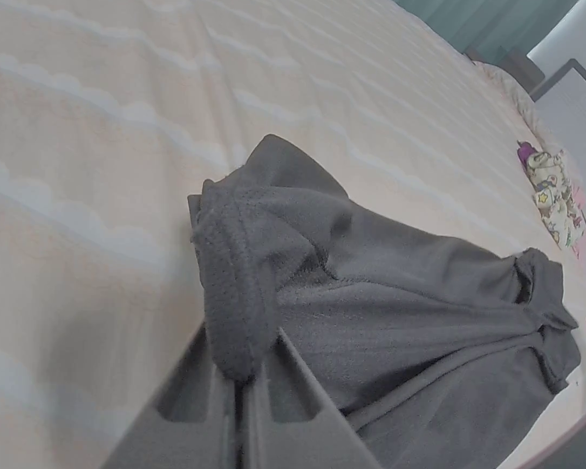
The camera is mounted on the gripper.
camera-to-pixel (84, 41) distance	13.4 centimetres
pixel (97, 143) depth from viewpoint	12.3 centimetres
pixel (367, 235) range from camera	19.6 centimetres
